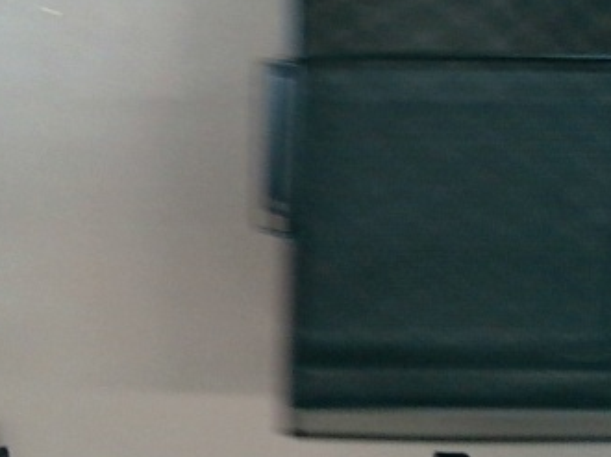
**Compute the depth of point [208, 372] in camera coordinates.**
It's about 0.530 metres away.

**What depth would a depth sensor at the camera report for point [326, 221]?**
0.504 metres, roughly.

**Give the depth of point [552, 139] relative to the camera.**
It's 0.499 metres away.

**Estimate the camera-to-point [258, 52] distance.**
Somewhere near 0.491 metres.

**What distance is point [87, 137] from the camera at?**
Depth: 0.497 metres.

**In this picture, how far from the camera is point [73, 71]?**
I'd say 0.489 metres.

